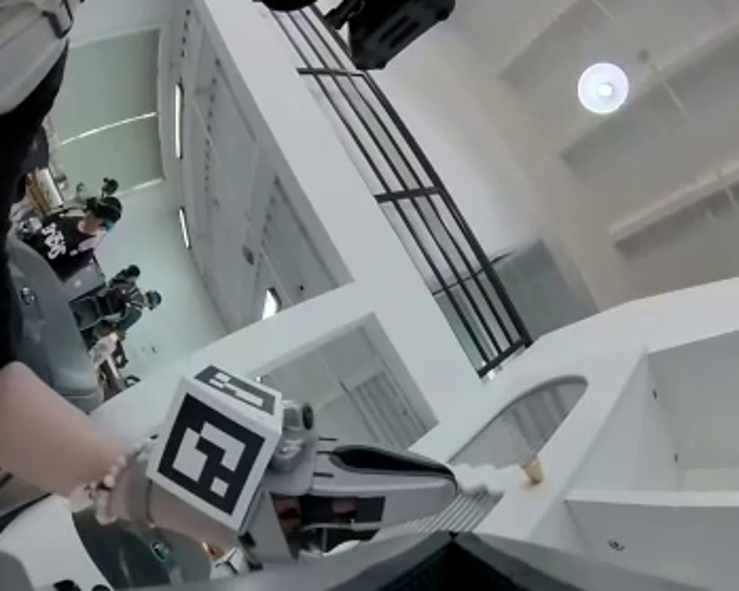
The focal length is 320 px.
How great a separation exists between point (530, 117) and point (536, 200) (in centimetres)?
145.0

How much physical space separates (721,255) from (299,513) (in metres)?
4.695

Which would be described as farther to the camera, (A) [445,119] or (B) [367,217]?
(A) [445,119]

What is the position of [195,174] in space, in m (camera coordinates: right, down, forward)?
(-2.628, -1.869, 4.862)

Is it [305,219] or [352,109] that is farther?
[352,109]

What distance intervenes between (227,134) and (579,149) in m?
4.149

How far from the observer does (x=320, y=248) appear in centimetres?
217.2

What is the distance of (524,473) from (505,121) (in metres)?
4.595

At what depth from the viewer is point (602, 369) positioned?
0.390 m

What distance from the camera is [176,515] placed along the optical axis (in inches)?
7.05

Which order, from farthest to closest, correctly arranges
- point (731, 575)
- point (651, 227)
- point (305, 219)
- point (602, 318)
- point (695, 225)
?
1. point (651, 227)
2. point (695, 225)
3. point (305, 219)
4. point (602, 318)
5. point (731, 575)

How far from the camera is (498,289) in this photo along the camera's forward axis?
8.692 feet

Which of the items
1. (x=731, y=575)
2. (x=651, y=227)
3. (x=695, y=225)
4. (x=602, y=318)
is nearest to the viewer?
(x=731, y=575)

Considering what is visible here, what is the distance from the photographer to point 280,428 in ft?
0.550

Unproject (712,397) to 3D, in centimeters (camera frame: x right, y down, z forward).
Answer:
(48.7, 11.7, 27.6)

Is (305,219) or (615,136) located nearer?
(305,219)

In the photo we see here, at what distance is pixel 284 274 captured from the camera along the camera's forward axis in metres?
3.474

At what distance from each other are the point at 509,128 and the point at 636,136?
5.179 ft

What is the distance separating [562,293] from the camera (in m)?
3.421

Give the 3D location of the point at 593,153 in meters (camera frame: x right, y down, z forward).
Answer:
(2.719, -2.021, 3.497)

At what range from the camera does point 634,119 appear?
9.650 ft

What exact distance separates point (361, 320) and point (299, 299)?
1613 mm

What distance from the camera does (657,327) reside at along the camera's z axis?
3.381ft
